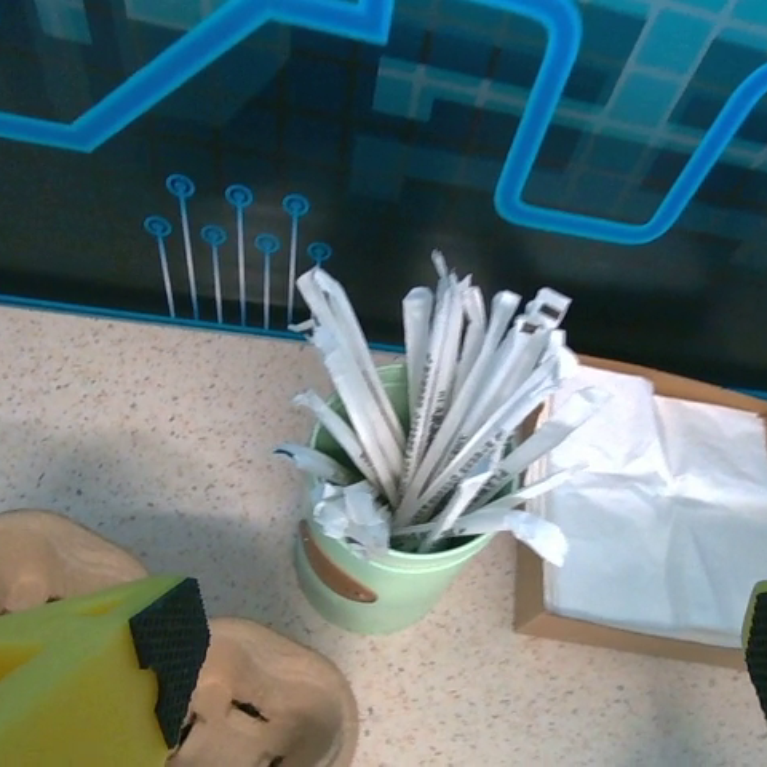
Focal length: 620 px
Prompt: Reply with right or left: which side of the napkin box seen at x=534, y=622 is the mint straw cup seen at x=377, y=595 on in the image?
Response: left

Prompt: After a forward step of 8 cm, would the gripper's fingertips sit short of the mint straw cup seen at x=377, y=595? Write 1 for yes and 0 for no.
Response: 1

